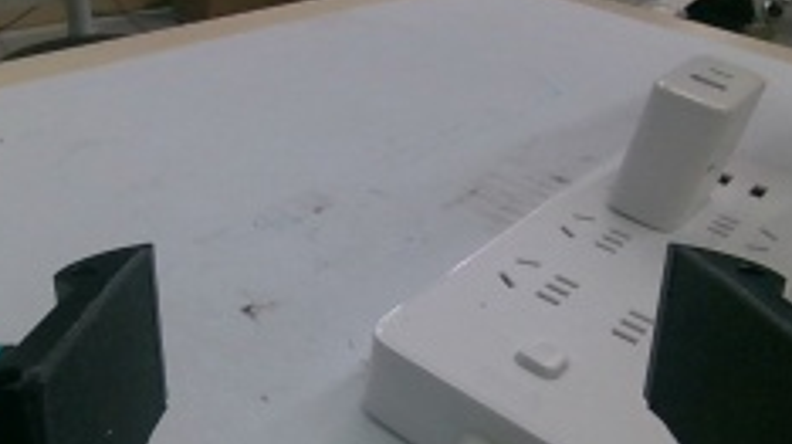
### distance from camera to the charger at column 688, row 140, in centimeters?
24.9 cm.

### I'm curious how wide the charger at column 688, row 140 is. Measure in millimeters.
31 mm.

